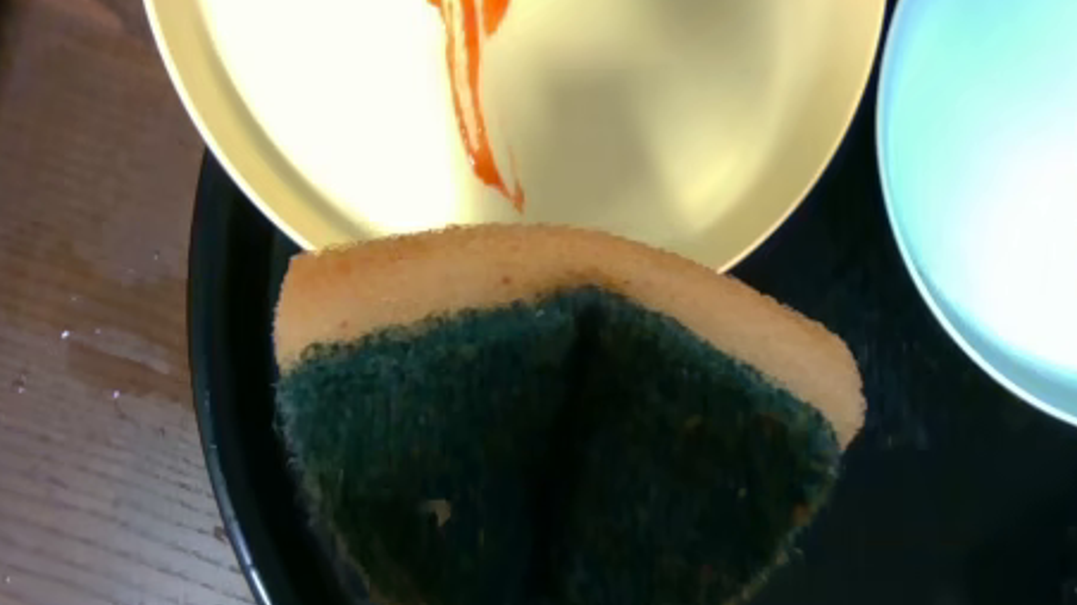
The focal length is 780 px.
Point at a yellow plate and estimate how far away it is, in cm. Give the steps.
Location: (682, 44)
Edges: (182, 92), (861, 92)
Apparent size = 861 - 182 = 679 px
True size ≈ 17.3 cm
Depth = focal length * true size / apparent size = 780 * 17.3 / 679 = 19.9 cm
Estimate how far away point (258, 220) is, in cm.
21.4
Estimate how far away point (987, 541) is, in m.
0.23
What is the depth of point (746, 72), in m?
0.21
